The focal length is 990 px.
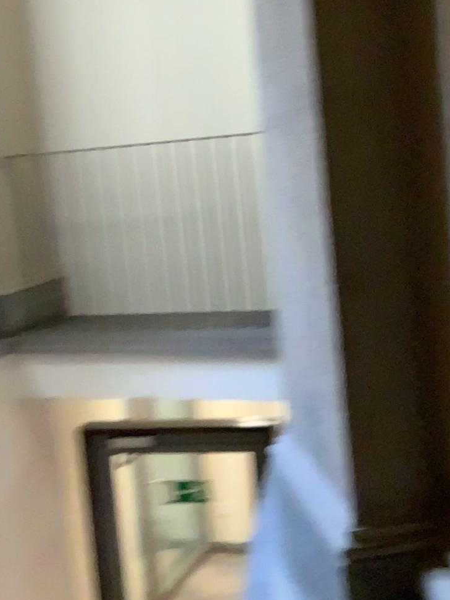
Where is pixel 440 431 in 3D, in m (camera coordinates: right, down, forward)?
(0.39, 0.24, 1.82)

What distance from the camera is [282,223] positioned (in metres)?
2.04

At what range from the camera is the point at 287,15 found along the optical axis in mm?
1789

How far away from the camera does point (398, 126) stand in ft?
5.81

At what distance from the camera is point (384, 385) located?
1.85m

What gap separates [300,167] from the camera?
186 cm

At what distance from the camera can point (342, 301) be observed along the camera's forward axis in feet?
5.91

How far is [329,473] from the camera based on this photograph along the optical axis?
1.93 meters

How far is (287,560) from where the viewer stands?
2.16 m

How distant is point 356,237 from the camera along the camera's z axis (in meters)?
1.79
